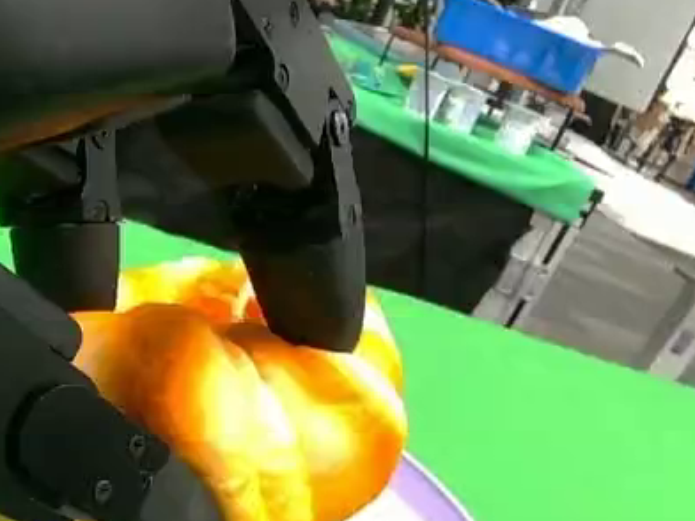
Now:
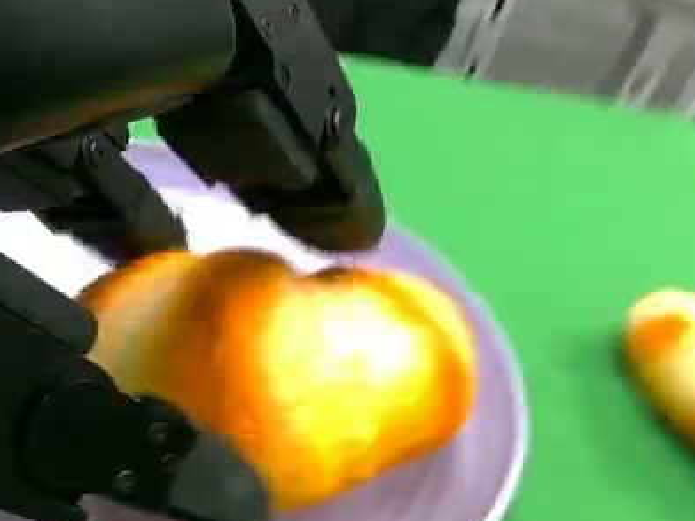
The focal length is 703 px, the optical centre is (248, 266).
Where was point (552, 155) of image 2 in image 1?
[585, 419]
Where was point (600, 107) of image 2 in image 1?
[636, 375]
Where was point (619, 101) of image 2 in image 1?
[662, 356]
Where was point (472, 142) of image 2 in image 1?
[511, 397]
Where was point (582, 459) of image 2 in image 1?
out of view
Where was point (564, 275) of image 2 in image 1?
out of view
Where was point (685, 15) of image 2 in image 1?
out of view
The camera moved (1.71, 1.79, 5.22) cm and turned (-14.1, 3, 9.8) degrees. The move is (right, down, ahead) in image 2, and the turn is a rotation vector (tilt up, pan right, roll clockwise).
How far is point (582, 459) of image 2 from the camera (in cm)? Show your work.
Same point in image 1: out of view, so can't triangulate
Depth ≈ 22.2 cm
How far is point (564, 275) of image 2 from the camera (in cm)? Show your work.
Same point in image 1: out of view, so can't triangulate
Depth ≈ 31.6 cm
